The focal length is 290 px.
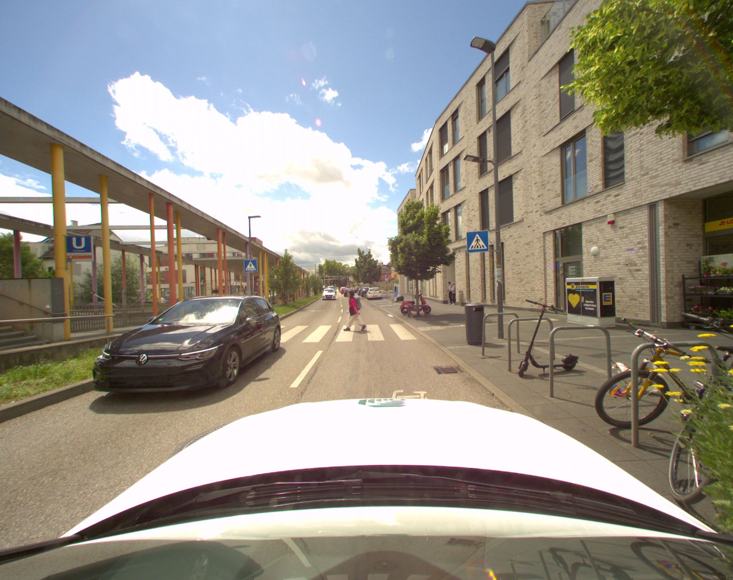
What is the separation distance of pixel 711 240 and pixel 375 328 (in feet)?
34.7

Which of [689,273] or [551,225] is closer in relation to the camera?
[689,273]

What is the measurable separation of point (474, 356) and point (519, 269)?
33.8 feet

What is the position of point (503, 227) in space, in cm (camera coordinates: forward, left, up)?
(1566, -755, 335)

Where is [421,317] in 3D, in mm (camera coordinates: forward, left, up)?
(14629, -2788, -1361)

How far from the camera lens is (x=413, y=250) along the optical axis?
13289 mm

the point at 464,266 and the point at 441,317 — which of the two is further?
the point at 464,266

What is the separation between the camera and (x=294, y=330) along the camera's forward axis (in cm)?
1113

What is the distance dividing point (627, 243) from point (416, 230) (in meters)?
9.08

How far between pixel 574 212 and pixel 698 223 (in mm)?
3531

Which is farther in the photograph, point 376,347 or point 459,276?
point 459,276

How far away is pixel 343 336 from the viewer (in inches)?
379

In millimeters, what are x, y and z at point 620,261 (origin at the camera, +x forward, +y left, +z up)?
(9268, -8387, 924)

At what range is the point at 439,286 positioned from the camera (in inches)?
940

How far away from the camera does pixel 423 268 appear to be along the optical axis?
605 inches

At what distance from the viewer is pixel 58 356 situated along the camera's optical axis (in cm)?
610

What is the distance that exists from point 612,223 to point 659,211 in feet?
4.94

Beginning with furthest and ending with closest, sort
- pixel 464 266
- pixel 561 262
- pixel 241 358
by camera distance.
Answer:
pixel 464 266 > pixel 561 262 > pixel 241 358

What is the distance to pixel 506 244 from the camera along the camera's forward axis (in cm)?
1546

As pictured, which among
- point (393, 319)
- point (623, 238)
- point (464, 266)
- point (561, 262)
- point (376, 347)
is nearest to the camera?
point (376, 347)

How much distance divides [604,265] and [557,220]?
2926 mm

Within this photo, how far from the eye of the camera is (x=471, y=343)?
7501 millimetres

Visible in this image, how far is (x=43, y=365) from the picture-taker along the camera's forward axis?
5.29 metres
